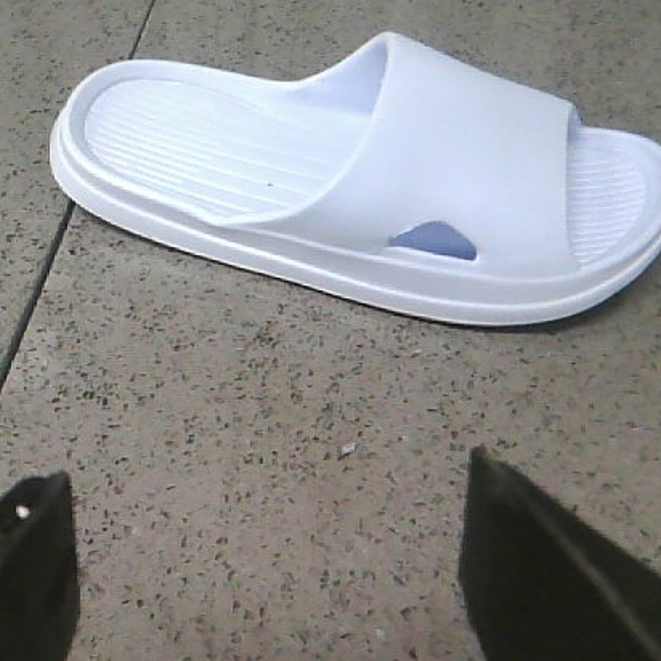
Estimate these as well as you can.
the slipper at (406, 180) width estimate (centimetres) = 10
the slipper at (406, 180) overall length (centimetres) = 23
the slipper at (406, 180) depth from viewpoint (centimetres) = 27
